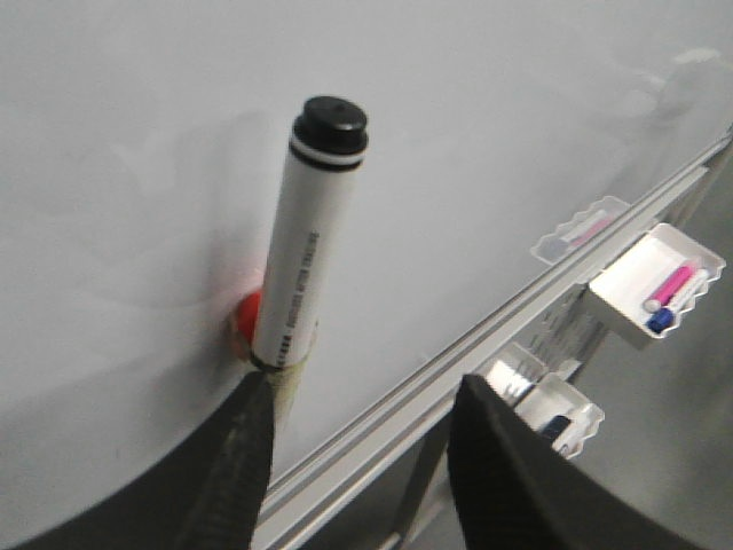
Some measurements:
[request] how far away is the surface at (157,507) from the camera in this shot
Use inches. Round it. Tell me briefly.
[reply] The range from the camera to the surface at (157,507) is 3 in.
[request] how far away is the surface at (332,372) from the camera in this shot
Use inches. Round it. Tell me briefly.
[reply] The range from the camera to the surface at (332,372) is 9 in.
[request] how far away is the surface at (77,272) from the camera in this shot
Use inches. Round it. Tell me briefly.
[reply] The range from the camera to the surface at (77,272) is 4 in.
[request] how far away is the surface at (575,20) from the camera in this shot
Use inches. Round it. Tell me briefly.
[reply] The range from the camera to the surface at (575,20) is 8 in.
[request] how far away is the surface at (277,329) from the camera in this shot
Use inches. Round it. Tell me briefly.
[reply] The range from the camera to the surface at (277,329) is 5 in.
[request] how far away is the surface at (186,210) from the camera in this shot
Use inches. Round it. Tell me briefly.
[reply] The range from the camera to the surface at (186,210) is 5 in.
